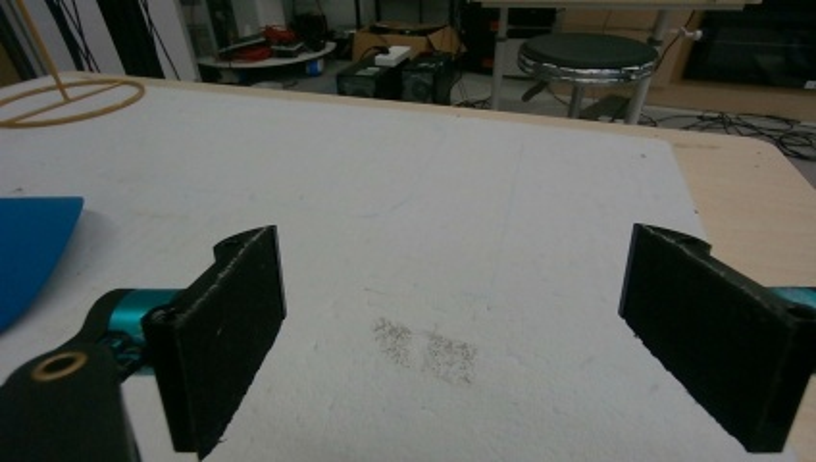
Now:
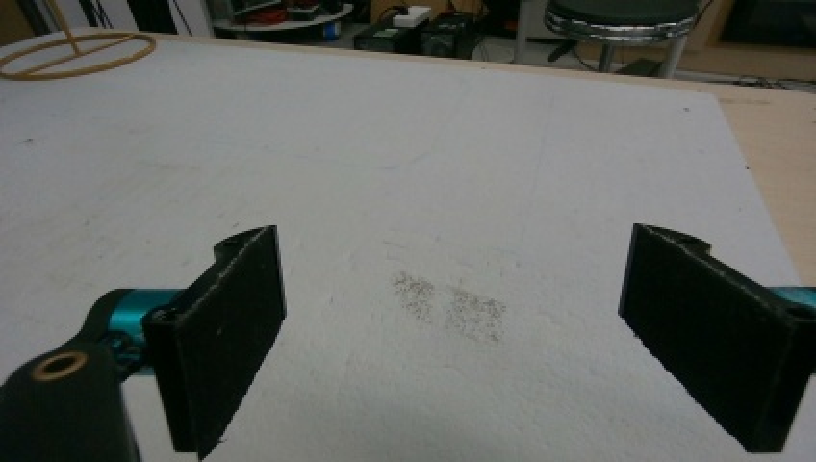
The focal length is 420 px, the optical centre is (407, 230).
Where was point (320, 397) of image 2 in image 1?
[305, 441]
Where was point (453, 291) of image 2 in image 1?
[429, 336]
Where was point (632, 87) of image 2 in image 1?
[594, 134]
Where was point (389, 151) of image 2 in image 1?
[370, 198]
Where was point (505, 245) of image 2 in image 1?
[477, 290]
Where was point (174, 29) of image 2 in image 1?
[160, 73]
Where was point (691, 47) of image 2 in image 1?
[657, 84]
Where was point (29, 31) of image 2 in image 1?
[15, 75]
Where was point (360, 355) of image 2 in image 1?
[343, 399]
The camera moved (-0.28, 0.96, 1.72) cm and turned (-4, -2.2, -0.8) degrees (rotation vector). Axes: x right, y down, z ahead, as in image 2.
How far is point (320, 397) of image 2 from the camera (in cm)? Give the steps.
Match in image 1: (305, 441)
Lens distortion: small
With the camera's turn undone = (305, 441) rotated by (4, 2.2, 0.8) degrees = (322, 403)
Shift in y = 403 − 397 = 6 px, too small to triangulate
Depth by eye ≈ 14.9 cm
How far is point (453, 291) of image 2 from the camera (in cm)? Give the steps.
Match in image 1: (429, 336)
Lens distortion: small
With the camera's turn undone = (429, 336) rotated by (4, 2.2, 0.8) degrees = (444, 306)
Shift in y = 306 − 291 = 15 px
Pixels from centre = 306 − 230 = 76 px
Depth = (focal length × move down − pixels from centre × move ahead) ÷ shift = (420 × 0.96 − 76 × 1.72) ÷ 15 = (403.2 − 130.72) ÷ 15 = 272.48 ÷ 15 = 18.2 cm
